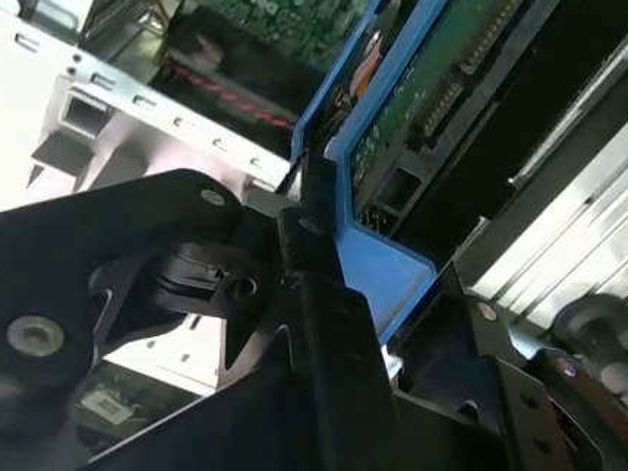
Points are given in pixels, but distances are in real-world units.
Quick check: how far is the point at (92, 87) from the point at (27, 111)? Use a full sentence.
Measured in 3D, the distance from the point at (92, 87) to the point at (27, 111) is 233 mm.
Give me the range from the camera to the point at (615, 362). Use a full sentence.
The camera sees the point at (615, 362) at a depth of 550 mm.
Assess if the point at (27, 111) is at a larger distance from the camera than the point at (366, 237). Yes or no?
yes
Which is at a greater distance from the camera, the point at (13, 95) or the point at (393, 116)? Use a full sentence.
Of the point at (13, 95) and the point at (393, 116), the more remote from the camera is the point at (13, 95).
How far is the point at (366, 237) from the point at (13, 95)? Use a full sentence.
Between the point at (366, 237) and the point at (13, 95), the distance is 451 mm.
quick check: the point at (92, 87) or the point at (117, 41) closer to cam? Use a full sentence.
In the depth comparison of the point at (92, 87) and the point at (117, 41), the closer one is the point at (92, 87).
